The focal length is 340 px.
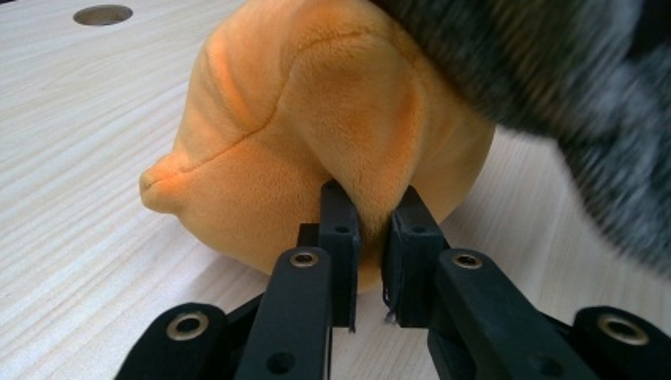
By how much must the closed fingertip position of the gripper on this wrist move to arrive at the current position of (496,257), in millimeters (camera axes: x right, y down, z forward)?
(71, 26, 58)

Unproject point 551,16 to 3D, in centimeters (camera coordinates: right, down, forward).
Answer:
(4.9, -3.9, 7.7)

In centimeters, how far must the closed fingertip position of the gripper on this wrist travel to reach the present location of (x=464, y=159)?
3.8

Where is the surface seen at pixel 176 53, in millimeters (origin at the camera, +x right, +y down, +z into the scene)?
(-132, -114, 284)

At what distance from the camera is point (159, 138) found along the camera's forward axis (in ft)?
0.694

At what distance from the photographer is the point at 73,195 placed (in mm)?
178

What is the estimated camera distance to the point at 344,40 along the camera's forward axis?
7.5 centimetres

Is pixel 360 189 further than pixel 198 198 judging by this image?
No

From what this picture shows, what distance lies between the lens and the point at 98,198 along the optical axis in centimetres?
17.8

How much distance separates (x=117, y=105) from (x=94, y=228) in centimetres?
10.5

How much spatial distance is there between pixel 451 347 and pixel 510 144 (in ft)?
0.654

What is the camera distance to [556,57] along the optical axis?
0.081 meters

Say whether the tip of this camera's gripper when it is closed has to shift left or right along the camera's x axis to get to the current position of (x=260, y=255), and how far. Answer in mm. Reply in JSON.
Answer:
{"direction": "left", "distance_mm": 34}

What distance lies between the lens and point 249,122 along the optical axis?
0.113 meters

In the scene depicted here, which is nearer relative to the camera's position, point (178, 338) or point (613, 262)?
point (178, 338)

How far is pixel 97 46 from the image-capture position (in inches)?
11.13

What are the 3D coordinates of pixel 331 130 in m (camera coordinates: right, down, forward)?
(-0.001, -0.015, 0.085)

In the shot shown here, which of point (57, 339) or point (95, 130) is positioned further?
point (95, 130)

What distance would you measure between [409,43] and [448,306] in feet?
0.193

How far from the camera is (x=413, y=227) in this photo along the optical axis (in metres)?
0.080

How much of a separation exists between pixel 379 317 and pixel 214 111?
0.105 meters

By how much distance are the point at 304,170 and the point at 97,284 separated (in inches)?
4.57

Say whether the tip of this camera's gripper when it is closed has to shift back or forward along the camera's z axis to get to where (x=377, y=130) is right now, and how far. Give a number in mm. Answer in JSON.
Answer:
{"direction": "back", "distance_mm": 29}

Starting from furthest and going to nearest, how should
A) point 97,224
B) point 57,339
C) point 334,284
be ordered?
1. point 97,224
2. point 57,339
3. point 334,284

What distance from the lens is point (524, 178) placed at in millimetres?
212

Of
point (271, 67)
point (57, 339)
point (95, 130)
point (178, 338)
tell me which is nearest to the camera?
point (178, 338)
